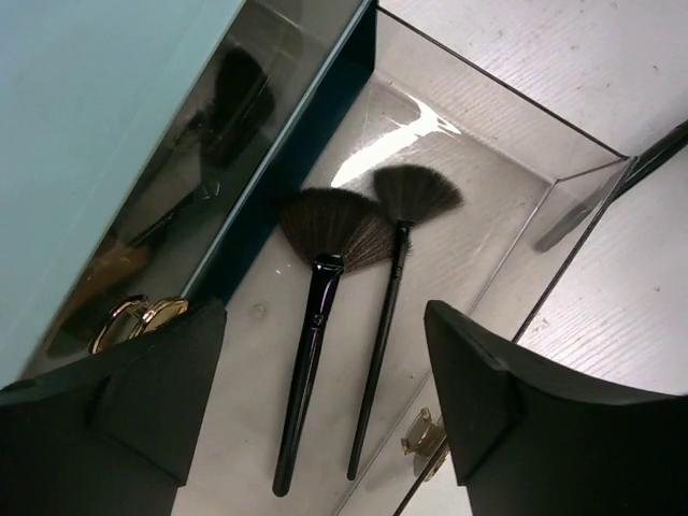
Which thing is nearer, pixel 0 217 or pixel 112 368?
pixel 112 368

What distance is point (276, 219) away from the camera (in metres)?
0.26

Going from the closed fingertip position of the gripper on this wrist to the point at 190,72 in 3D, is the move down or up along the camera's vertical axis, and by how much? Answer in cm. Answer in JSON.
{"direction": "up", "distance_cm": 6.4}

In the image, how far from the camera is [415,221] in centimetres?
25.3

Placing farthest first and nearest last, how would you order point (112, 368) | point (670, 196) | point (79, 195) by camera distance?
1. point (670, 196)
2. point (79, 195)
3. point (112, 368)

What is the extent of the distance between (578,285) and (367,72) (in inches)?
7.15

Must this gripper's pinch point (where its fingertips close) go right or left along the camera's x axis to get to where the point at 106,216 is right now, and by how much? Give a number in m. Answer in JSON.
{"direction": "left", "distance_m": 0.055}

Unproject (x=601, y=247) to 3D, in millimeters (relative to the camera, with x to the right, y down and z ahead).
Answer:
(153, -10, 251)

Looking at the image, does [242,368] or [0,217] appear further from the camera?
[242,368]

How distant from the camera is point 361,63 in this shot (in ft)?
0.79

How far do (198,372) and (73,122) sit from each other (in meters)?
0.07

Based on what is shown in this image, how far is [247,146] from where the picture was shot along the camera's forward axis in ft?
0.56

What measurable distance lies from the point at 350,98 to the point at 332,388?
180 millimetres

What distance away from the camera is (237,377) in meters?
0.27

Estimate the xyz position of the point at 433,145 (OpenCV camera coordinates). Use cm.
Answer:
(5.3, -7.2, 25.7)

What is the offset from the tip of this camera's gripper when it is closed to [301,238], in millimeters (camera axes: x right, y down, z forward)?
(-21, -31, 97)

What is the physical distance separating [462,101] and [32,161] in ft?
0.73

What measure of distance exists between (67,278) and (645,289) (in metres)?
0.29

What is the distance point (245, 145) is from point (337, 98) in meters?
0.10

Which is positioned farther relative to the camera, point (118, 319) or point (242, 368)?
point (242, 368)

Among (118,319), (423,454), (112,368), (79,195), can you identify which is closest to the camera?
(112,368)

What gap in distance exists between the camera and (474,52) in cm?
25.4

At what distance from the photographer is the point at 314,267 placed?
248 mm

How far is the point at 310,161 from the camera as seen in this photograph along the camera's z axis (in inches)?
10.18

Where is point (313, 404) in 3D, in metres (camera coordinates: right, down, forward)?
(-0.021, 0.089, 0.265)

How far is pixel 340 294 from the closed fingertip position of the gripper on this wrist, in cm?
11.3

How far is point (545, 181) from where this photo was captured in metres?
0.25
